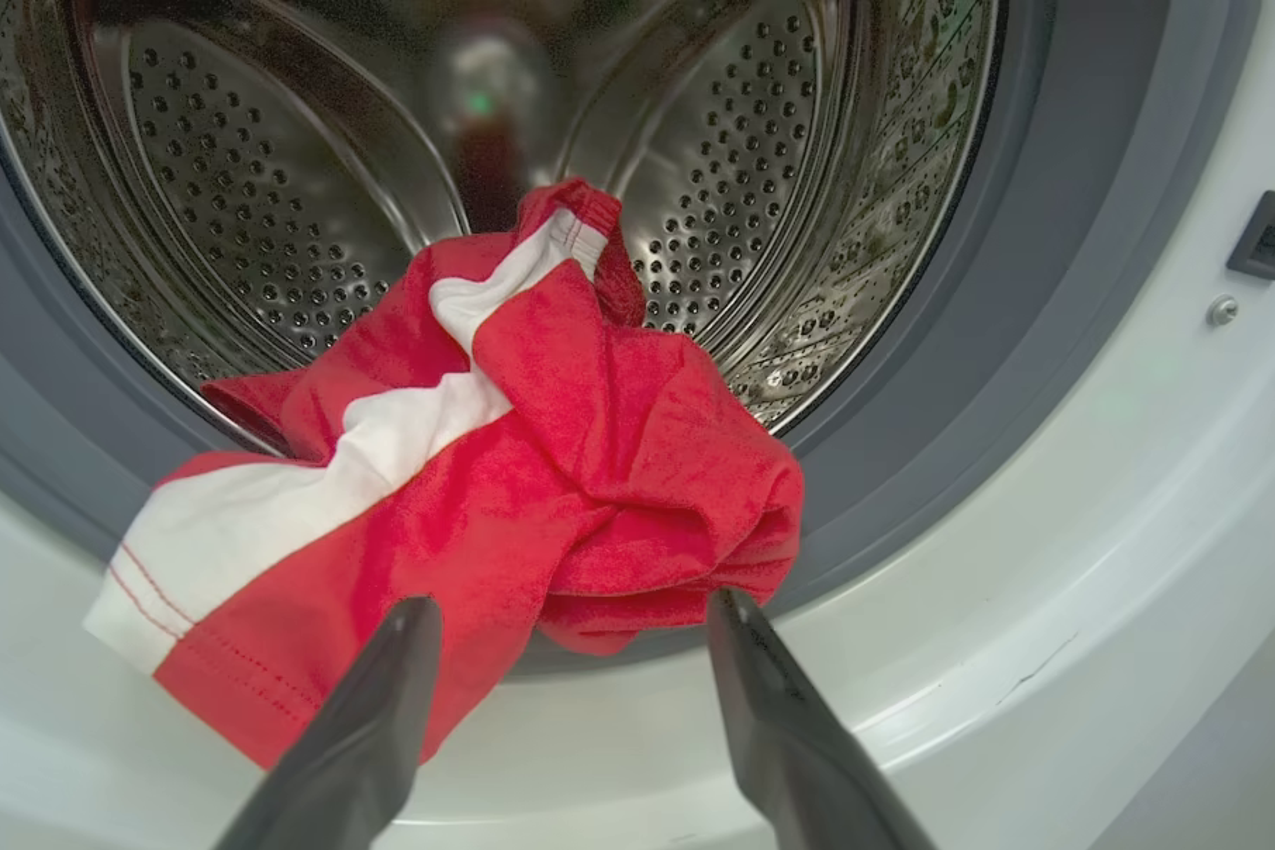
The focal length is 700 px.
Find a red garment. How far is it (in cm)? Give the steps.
Location: (534, 476)
Opposite edges: (169, 690), (705, 355)
Size in the image = √((705 - 169)² + (690 - 355)²) = 632 px
True size ≈ 16.5 cm
Distance = focal length × true size / size in the image = 700 × 16.5 / 632 = 18.3 cm
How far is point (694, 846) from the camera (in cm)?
25.7
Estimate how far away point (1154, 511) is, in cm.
22.3
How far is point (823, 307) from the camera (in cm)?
48.3
